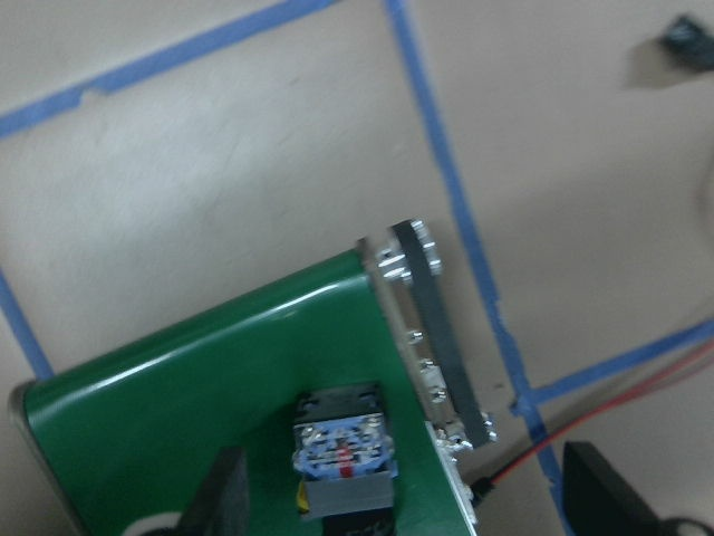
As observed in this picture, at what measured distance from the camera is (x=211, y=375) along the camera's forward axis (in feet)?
0.772

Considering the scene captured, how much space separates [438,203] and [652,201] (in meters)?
0.126

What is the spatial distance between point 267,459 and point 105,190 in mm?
175

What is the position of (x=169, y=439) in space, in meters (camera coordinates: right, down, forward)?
(-0.089, 0.079, 0.238)

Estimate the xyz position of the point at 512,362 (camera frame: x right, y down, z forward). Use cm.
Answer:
(9.1, 5.8, 31.2)

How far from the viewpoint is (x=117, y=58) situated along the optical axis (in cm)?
28.3

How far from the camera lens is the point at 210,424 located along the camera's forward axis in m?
0.238

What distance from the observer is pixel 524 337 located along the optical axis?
1.018 feet

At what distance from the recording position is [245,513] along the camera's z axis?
0.146 metres

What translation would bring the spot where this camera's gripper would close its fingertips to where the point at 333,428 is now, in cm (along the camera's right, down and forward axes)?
(-2.4, 1.0, 5.9)

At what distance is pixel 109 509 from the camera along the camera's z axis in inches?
9.51

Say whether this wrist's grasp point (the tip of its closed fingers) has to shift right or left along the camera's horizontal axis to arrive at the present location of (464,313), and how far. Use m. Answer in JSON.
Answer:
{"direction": "right", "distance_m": 0.049}

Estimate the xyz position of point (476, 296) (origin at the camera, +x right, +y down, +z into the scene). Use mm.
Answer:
(68, 17, 306)

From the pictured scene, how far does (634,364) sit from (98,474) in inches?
11.86

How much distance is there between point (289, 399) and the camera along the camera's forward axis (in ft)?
0.781

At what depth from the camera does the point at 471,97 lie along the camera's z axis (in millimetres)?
293

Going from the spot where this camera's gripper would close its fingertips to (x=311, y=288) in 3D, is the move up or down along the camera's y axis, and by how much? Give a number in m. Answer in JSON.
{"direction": "up", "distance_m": 0.049}

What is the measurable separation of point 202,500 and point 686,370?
1.020 feet

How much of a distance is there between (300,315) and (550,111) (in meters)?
0.185

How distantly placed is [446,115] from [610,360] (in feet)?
0.583

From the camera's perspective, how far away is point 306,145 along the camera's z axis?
0.961 ft

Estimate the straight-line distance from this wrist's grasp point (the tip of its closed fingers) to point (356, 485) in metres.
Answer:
0.071
